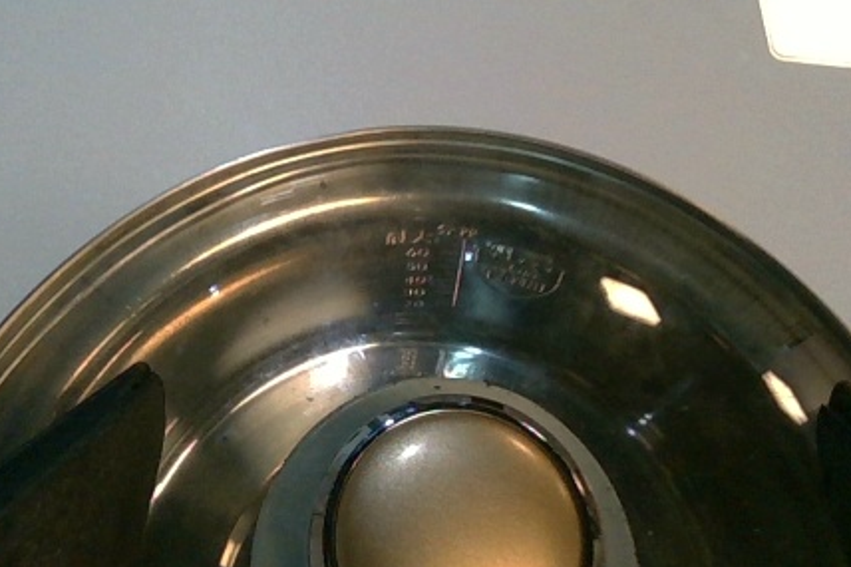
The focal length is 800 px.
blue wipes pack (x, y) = can't see any blue wipes pack
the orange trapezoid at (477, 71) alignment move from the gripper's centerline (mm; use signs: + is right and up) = not in view
